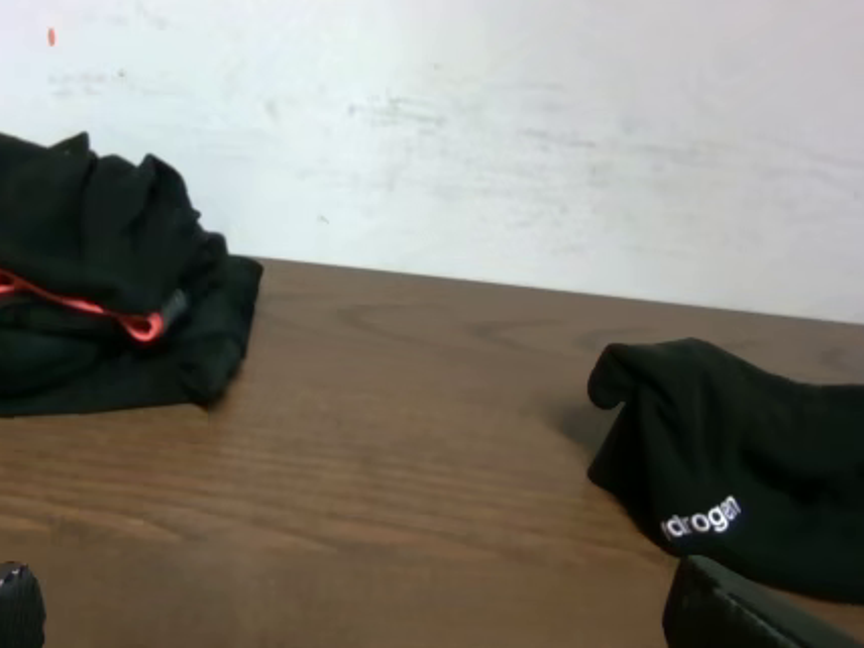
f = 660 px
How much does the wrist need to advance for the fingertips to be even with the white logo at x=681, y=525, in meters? About 0.197 m
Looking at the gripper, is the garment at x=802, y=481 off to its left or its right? Right
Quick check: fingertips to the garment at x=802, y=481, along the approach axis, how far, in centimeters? About 21.3 cm
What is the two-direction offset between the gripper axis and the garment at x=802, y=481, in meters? Right by 0.246 m, down by 0.137 m
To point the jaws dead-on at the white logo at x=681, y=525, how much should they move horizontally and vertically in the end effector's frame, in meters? Right by 0.177 m, down by 0.154 m
